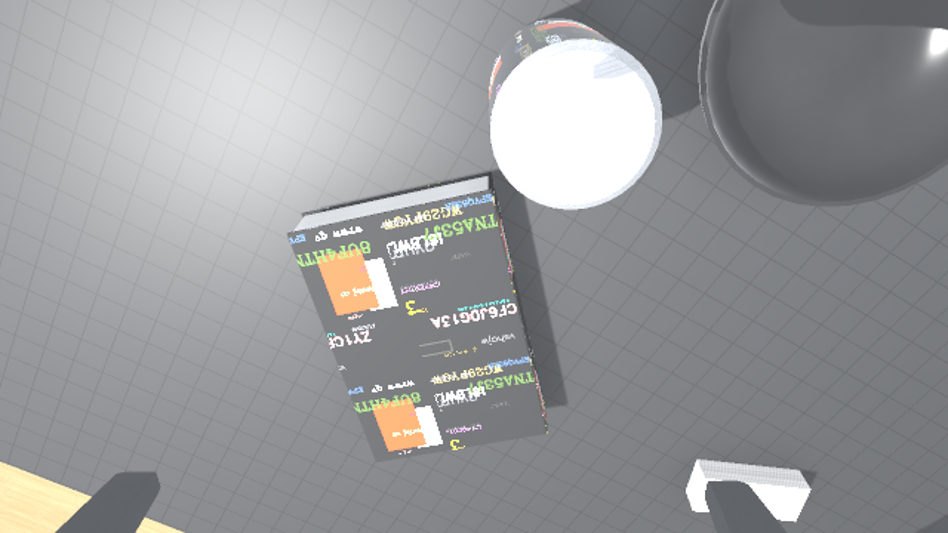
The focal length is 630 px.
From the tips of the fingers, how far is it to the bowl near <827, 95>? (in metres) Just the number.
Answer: 0.36
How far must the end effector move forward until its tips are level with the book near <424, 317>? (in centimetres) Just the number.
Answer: 26
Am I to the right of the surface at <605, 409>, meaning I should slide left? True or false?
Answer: False
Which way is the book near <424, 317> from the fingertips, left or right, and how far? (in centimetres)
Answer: left by 3
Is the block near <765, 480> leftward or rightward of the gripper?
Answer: right
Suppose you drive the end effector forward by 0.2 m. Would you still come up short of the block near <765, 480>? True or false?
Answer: True
